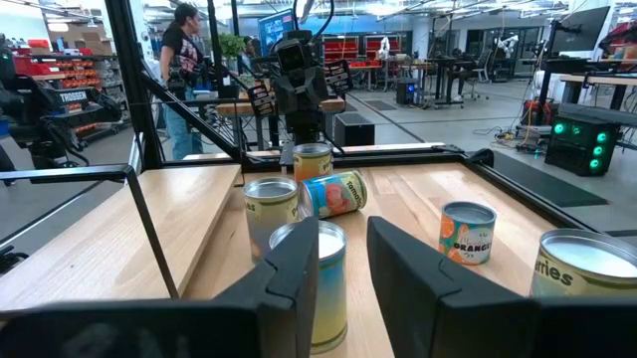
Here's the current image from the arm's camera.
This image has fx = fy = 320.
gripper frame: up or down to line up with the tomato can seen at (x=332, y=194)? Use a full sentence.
In the gripper's own frame, the vertical direction toward the tomato can seen at (x=332, y=194) is down.
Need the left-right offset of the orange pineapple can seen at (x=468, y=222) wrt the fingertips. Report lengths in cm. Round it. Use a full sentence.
The lateral move that lines the hand up with the orange pineapple can seen at (x=468, y=222) is 17 cm to the right.
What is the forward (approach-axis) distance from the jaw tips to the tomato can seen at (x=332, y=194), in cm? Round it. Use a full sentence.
Along where the gripper points, the separation between its tips and the tomato can seen at (x=332, y=194) is 37 cm.
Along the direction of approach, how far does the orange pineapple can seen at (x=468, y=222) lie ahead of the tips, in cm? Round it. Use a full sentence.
The forward distance from the fingertips along the gripper's axis to the orange pineapple can seen at (x=468, y=222) is 24 cm.
